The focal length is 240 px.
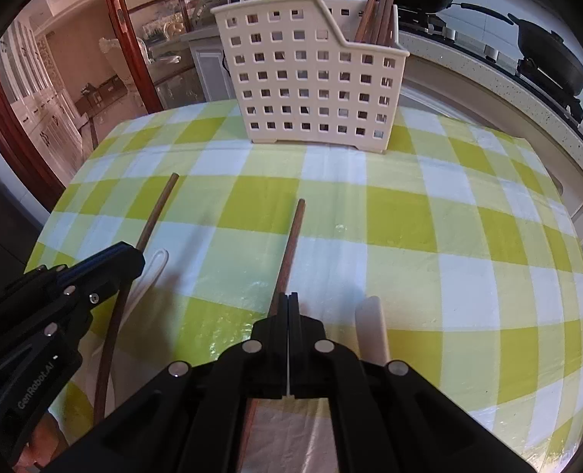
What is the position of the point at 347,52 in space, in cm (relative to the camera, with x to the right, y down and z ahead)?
(4.2, -13.7, 13.3)

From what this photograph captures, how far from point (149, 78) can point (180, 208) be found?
48.27 inches

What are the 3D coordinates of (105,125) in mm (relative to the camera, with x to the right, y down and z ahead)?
(-2642, -1607, 2292)

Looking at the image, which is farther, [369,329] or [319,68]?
[319,68]

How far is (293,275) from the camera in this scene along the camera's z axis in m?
0.151

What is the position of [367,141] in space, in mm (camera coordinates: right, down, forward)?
(71, -89, 202)

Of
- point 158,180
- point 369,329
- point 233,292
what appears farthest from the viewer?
point 158,180

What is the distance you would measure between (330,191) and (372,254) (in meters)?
0.063

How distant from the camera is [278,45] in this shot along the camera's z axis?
13.6 centimetres

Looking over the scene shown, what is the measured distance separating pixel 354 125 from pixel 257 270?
15.0cm

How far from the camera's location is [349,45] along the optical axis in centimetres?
12.5

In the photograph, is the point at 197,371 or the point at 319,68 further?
the point at 319,68

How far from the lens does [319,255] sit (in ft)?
0.516

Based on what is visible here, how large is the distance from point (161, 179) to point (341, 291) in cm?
21.0

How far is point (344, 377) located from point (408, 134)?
25.9cm

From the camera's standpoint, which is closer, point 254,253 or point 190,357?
point 190,357

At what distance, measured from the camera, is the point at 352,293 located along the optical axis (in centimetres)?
14.1

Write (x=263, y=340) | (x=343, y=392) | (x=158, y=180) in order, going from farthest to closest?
1. (x=158, y=180)
2. (x=263, y=340)
3. (x=343, y=392)

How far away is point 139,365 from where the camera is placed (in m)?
0.120

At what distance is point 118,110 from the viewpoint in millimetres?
2535

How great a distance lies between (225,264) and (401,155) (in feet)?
0.628

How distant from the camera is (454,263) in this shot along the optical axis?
0.144 meters

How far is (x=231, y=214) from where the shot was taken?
18.3 centimetres
